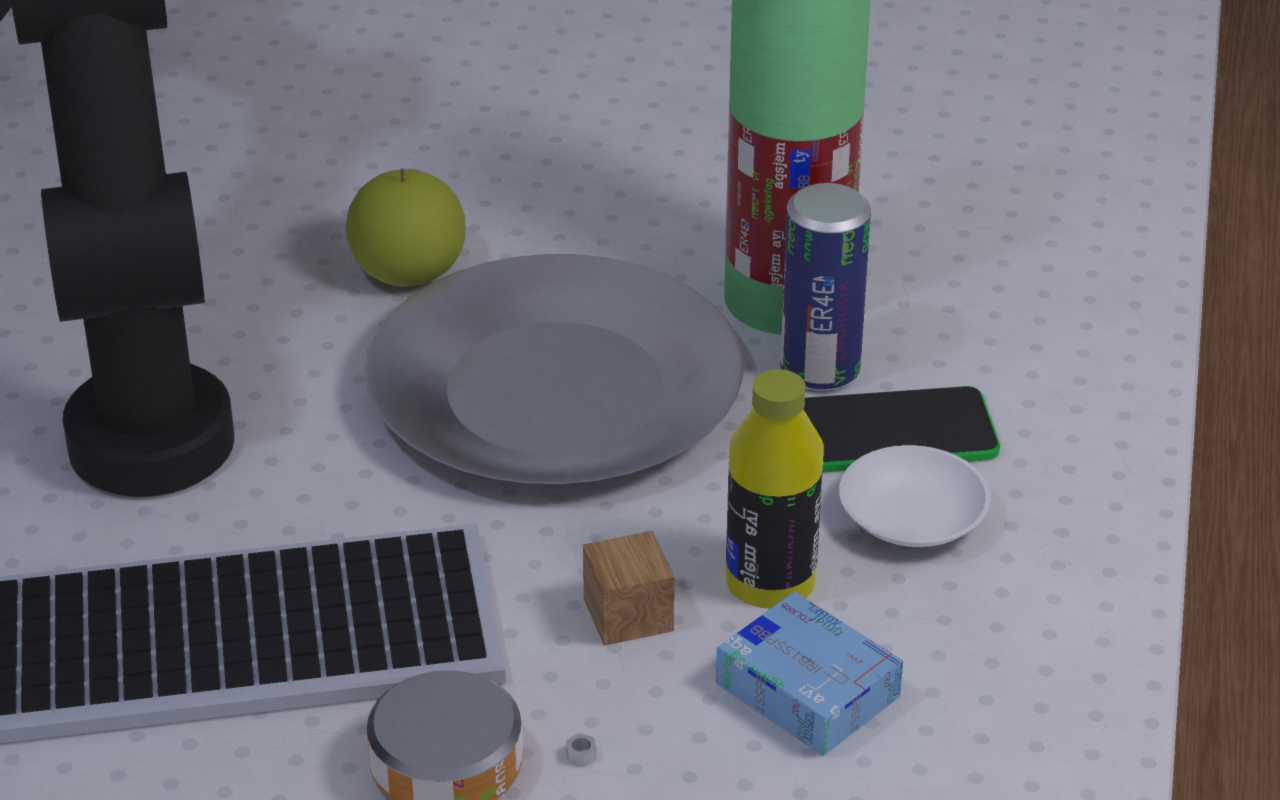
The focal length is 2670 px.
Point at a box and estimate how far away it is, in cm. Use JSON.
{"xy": [809, 672], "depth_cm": 150.4}
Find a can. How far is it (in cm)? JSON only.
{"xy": [825, 285], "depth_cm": 169.7}
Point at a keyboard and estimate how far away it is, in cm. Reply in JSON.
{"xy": [241, 631], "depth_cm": 154.9}
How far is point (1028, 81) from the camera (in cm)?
206.1
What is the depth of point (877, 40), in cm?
210.9
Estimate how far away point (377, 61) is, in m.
2.08
